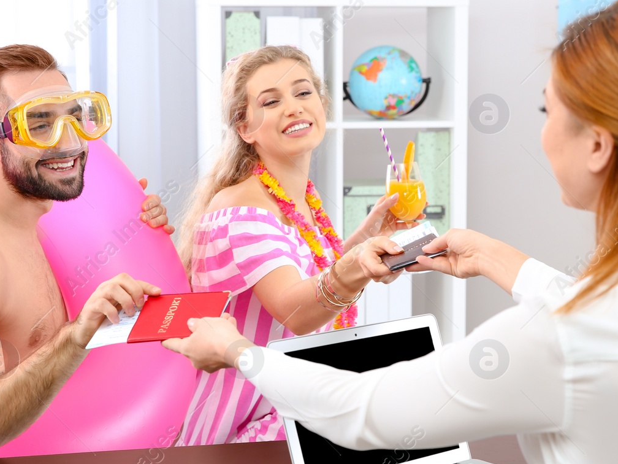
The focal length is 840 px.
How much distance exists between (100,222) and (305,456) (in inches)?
31.0

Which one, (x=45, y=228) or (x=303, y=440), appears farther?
(x=45, y=228)

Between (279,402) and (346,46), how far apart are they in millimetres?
2514

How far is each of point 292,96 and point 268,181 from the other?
201 millimetres

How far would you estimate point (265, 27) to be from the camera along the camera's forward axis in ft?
9.63

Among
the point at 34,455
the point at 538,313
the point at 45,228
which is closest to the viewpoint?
the point at 538,313

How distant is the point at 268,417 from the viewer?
1755 mm

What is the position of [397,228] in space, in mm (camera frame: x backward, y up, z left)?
(-1988, 8, -212)

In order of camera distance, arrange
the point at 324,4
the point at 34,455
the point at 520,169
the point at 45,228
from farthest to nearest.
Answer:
the point at 520,169, the point at 324,4, the point at 45,228, the point at 34,455

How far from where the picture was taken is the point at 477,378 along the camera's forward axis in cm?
85

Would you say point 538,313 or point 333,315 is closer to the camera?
point 538,313

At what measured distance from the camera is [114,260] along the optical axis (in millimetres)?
1724

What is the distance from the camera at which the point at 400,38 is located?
3.39 metres

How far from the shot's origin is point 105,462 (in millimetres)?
1325

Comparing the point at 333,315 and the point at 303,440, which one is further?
the point at 333,315

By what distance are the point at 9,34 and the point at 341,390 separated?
89.0 inches

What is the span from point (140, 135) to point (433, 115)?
1.10m

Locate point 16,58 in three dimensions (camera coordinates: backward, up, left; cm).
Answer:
(-164, 33, 56)

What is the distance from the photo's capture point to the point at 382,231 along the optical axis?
1.99m

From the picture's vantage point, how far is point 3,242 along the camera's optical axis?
5.32 feet

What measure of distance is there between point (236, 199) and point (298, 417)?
86cm

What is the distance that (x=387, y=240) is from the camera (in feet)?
4.97

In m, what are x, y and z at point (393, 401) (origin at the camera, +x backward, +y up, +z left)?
(-0.91, -0.18, -0.09)
